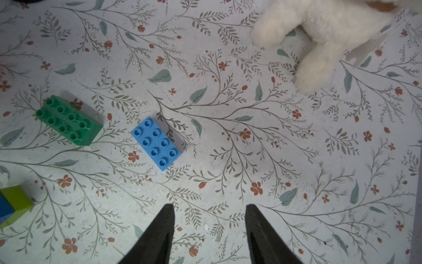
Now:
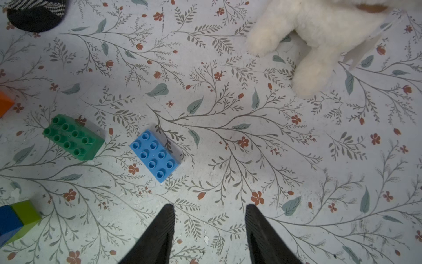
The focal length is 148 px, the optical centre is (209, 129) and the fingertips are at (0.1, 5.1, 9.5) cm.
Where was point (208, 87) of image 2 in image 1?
[212, 77]
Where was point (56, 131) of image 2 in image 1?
[50, 114]
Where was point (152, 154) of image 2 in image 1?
[155, 142]
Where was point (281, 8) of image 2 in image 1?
[292, 0]
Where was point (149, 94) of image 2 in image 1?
[151, 80]
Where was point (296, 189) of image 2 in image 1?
[293, 180]
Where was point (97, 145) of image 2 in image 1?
[95, 130]
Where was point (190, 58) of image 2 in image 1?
[195, 46]
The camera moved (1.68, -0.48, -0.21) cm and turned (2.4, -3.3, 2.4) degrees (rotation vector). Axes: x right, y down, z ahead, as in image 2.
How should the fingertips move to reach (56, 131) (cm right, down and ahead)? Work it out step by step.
Match in image 1: (50, 114)
Lens distortion: small
With the camera's turn undone = (50, 114) rotated by (-2.4, 3.3, -2.4) degrees = (67, 127)
Shift in x = 67 - 56 = 11 px
Pixels from centre = 67 - 209 = -142 px
Depth = (focal length * move right - pixels from centre * move ahead) / shift = (148 * 1.68 - (-142) * (-0.21)) / 11 = (248.64 - 29.82) / 11 = 218.82 / 11 = 19.9 cm
Right of the camera = (x - centre x) * depth / focal length = (56 - 209) * 19.9 / 148 = -20.6 cm
Down from the camera = (y - centre y) * depth / focal length = (131 - 129) * 19.9 / 148 = 0.3 cm
From the fingertips = (right, down, depth) - fingertips = (-20.6, 0.3, 19.9) - (0.1, 5.1, 9.5) = (-20.7, -4.8, 10.4) cm
Between the fingers? no
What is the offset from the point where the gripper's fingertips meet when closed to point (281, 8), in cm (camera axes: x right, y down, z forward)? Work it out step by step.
Match in image 1: (292, 0)
Lens distortion: small
With the camera's turn undone = (292, 0) rotated by (-2.4, 3.3, -2.4) degrees = (295, 3)
Shift in x = 295 - 281 = 14 px
Pixels from centre = 295 - 209 = 86 px
Depth = (focal length * move right - pixels from centre * move ahead) / shift = (148 * 1.68 - 86 * (-0.21)) / 14 = (248.64 - (-18.06)) / 14 = 266.7 / 14 = 19.1 cm
Right of the camera: about 9.4 cm
Down from the camera: about -14.5 cm
From the fingertips = (right, down, depth) - fingertips = (9.4, -14.5, 19.1) - (0.1, 5.1, 9.5) = (9.3, -19.6, 9.6) cm
Between the fingers? no
